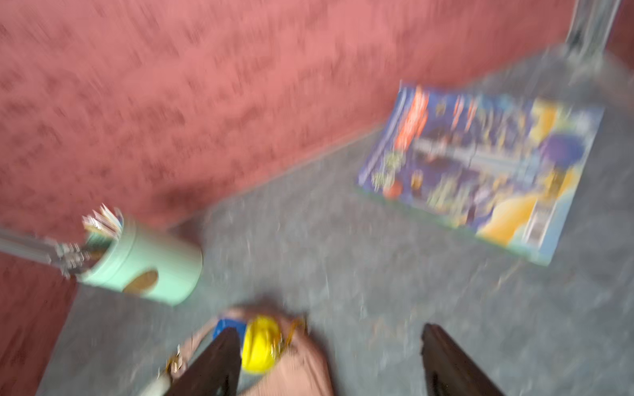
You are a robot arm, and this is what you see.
How far off is pixel (204, 215) from whoever took this picture?
A: 0.40 m
B: 0.26 m
C: 0.60 m
Answer: C: 0.60 m
please estimate depth for pixel (143, 315)
A: 0.25 m
B: 0.37 m
C: 0.55 m
D: 0.80 m
Answer: C: 0.55 m
what is distance of pixel (211, 51) to the camera
A: 0.15 m
B: 0.23 m
C: 0.09 m
D: 0.38 m
Answer: D: 0.38 m
For pixel (474, 144) and pixel (602, 315), which is farther from the camera?
A: pixel (602, 315)
B: pixel (474, 144)
Answer: B: pixel (474, 144)
Depth estimate for pixel (434, 267), please.
A: 0.48 m
B: 0.33 m
Answer: B: 0.33 m
Along the viewing direction, how far away is pixel (29, 128)?
A: 0.26 m
B: 0.15 m
C: 0.45 m
D: 0.08 m
Answer: C: 0.45 m
If you measured straight from pixel (143, 315) to pixel (204, 215) with a ruler, what would you get?
A: 0.05 m
B: 0.08 m
C: 0.21 m
D: 0.13 m
Answer: C: 0.21 m
